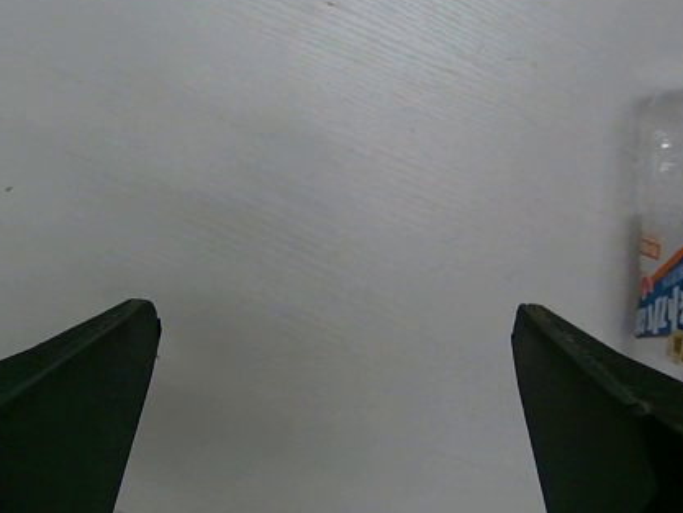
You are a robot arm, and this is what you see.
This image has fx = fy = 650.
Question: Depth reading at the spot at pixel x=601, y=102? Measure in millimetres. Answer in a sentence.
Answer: Judging by eye, the spot at pixel x=601, y=102 is 339mm from the camera.

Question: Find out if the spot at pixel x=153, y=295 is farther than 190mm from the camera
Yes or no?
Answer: yes

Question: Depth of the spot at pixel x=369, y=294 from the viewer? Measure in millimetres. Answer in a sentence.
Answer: The z-distance from the camera to the spot at pixel x=369, y=294 is 346mm.

